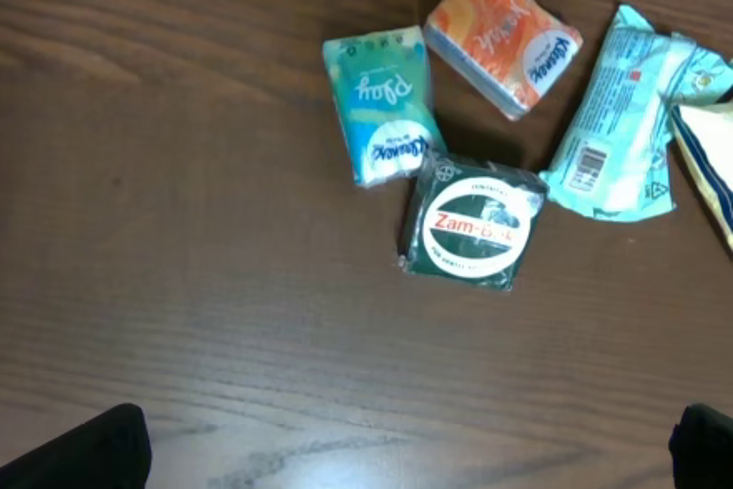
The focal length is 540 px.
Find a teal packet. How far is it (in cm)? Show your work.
Pixel: (657, 70)
Edge pixels: (592, 216), (681, 36)
Size in pixels = √((681 - 592)² + (216 - 36)²) = 201 px
True size ≈ 11.1 cm
Distance from the camera = focal length × true size / size in pixels = 540 × 11.1 / 201 = 29.8 cm
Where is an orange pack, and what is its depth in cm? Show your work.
Pixel: (506, 44)
Edge pixels: (466, 77), (531, 0)
Size in pixels = √((531 - 466)² + (77 - 0)²) = 101 px
True size ≈ 5.2 cm
Distance from the camera = focal length × true size / size in pixels = 540 × 5.2 / 101 = 27.8 cm
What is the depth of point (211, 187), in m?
0.30
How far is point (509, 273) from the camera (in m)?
0.29
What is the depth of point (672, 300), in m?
0.33
